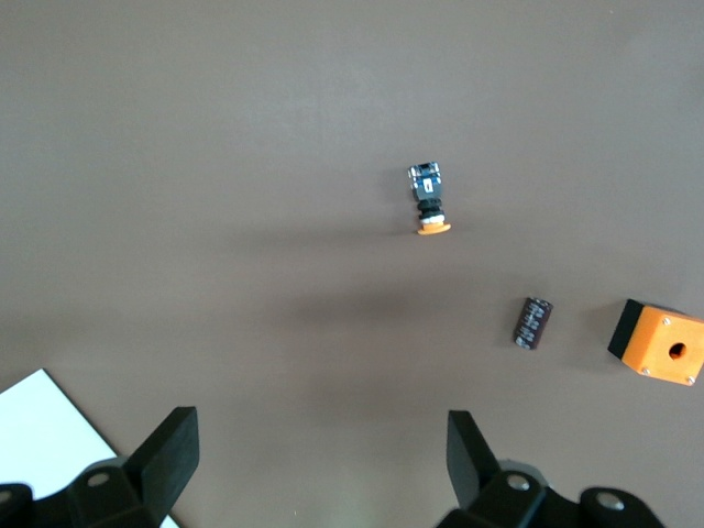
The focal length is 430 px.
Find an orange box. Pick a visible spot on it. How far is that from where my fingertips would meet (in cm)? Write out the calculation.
Where the fingertips would meet: at (326, 420), depth ≈ 16.4 cm
Orange box: at (656, 340), depth ≈ 49.5 cm
Forward = object depth - fingertip depth = 49.5 - 16.4 = 33.1 cm
Right of the fingertips ≈ 36.5 cm
Down from the fingertips ≈ 2.8 cm
Straight-line distance = sqrt(forward^2 + right^2 + down^2) = sqrt(33.1^2 + 36.5^2 + 2.8^2) = 49.4 cm
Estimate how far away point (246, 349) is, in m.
0.559
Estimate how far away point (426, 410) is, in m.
0.584
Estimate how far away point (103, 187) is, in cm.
50.8
